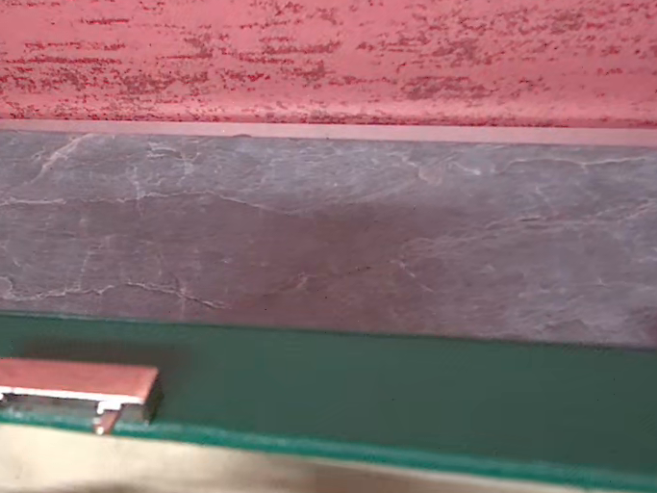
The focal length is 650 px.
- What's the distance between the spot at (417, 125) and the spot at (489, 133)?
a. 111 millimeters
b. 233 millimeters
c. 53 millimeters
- c.
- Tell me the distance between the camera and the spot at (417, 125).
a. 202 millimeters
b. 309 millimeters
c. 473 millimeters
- c.
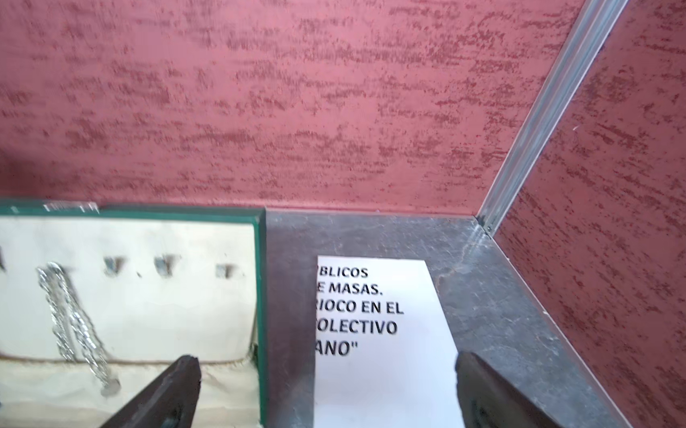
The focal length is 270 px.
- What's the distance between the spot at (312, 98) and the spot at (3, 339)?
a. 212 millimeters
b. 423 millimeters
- b.
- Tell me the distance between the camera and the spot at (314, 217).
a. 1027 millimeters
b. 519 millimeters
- b.
